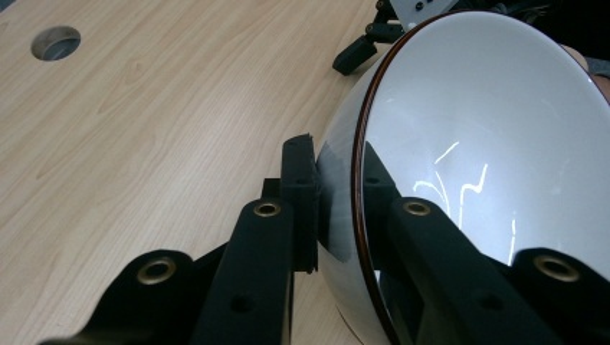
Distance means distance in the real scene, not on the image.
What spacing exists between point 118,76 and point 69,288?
199 millimetres

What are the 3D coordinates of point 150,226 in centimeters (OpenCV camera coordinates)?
(-12.5, 4.4, 25.2)

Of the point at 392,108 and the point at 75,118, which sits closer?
the point at 392,108

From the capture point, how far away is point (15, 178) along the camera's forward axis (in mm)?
266

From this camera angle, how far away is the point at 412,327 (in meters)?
0.066

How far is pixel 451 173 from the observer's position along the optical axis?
0.173m

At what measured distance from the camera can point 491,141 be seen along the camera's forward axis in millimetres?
171

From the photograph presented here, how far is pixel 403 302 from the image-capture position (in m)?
0.070

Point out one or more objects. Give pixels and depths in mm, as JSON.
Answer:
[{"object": "bowl", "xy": [475, 144], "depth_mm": 172}]

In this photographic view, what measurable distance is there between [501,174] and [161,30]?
1.133ft

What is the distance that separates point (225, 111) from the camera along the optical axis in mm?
296

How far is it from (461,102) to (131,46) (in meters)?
0.324

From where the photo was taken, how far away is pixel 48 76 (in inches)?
12.16

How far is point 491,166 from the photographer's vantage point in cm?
17.3

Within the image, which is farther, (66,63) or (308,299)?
(66,63)

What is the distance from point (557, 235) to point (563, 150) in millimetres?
44

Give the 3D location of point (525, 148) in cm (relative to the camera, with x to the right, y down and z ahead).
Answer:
(11.9, -1.3, 16.7)
